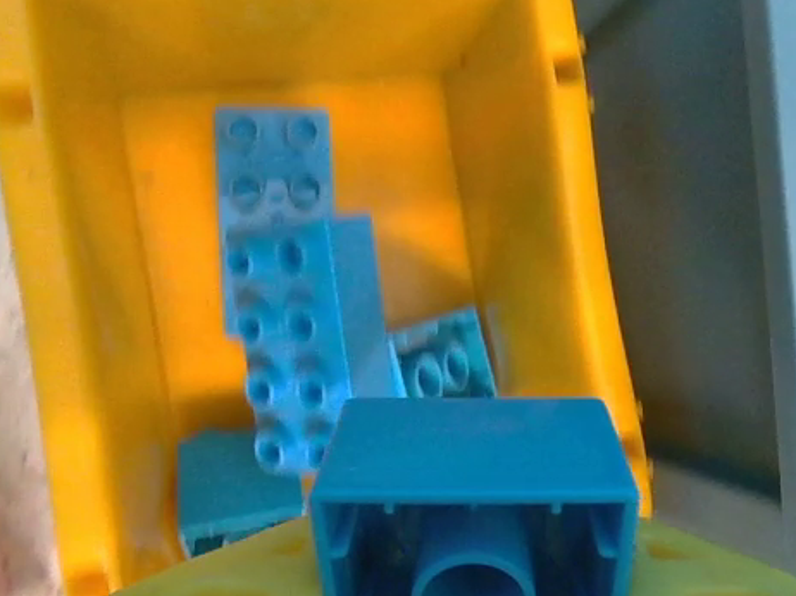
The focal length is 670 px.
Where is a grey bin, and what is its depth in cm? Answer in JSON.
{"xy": [733, 12], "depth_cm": 13.1}
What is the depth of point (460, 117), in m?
0.204
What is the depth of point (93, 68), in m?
0.160
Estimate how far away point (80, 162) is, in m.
0.140
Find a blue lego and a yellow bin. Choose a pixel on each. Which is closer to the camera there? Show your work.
Blue lego: at (476, 521), depth ≈ 7.2 cm
Yellow bin: at (429, 35), depth ≈ 18.0 cm
Comparison: 7.2 < 18.0
Answer: blue lego
